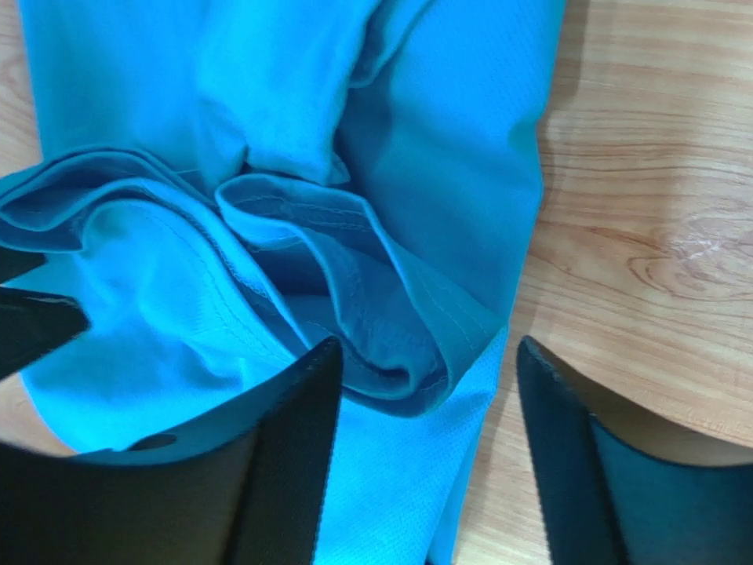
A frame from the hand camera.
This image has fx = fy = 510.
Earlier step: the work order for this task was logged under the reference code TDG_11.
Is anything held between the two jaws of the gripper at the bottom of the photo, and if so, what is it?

The gripper does not appear to be holding anything between its jaws.

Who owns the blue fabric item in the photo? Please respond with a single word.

Unknown

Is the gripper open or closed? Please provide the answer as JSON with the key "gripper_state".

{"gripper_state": "open"}

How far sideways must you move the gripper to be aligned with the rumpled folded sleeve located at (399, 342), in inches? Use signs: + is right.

-0.4

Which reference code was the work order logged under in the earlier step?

The work order was logged under the reference code TDG_11.

